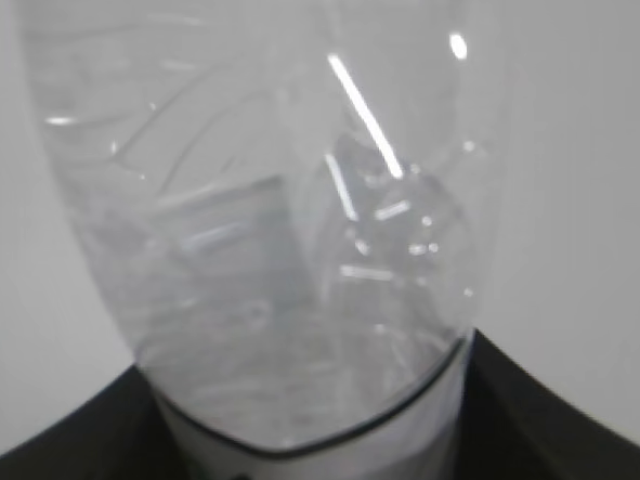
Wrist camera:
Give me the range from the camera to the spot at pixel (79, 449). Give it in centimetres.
7.1cm
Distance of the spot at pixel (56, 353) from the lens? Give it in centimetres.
35.4cm
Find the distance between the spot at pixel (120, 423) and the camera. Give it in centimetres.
7.8cm
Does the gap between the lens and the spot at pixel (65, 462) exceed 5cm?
yes
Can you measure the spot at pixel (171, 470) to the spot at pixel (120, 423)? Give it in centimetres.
2.0cm
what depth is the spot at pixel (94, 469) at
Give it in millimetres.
66mm
